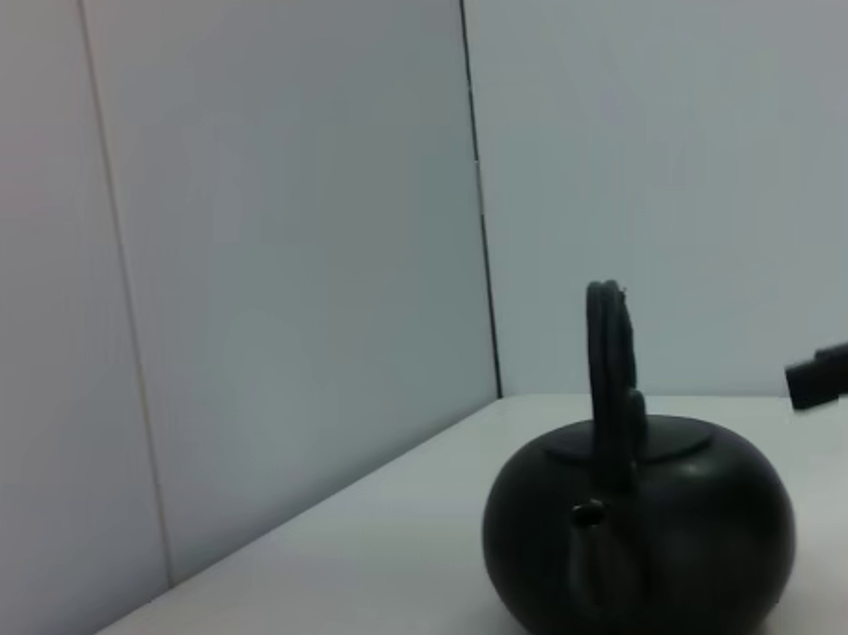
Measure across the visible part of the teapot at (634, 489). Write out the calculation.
Real span ≈ 11.7 cm
Opposite edges: (503, 602), (712, 423)
Span in pixels = √((712 − 503)² + (602 − 423)²) = 275 px
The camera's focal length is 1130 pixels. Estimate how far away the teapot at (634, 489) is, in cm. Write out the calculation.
Depth = focal length × real span / span in pixels = 1130 × 11.7 / 275 = 48.1 cm
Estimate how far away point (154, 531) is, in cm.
63.9
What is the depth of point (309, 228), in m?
0.76
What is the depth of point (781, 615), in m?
0.51
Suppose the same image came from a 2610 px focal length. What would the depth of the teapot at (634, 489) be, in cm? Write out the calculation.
Depth = focal length × real span / span in pixels = 2610 × 11.7 / 275 = 111.0 cm
